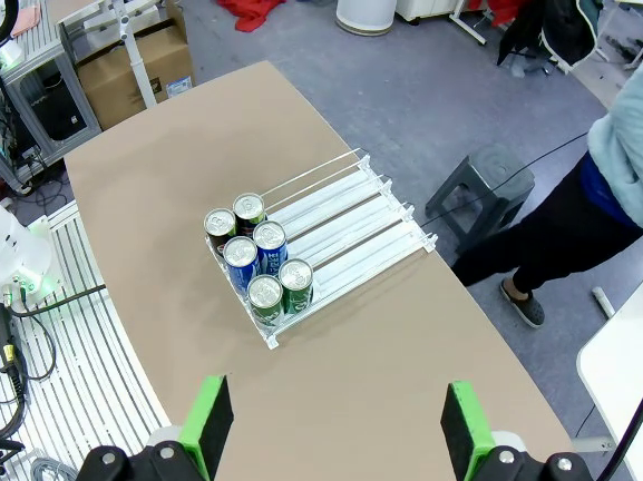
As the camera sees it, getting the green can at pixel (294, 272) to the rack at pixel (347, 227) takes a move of 0.086 metres right, 0.089 metres up and 0.191 metres forward.
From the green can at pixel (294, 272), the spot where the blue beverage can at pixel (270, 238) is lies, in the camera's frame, 0.040 metres left, 0.052 metres up and 0.018 metres forward.
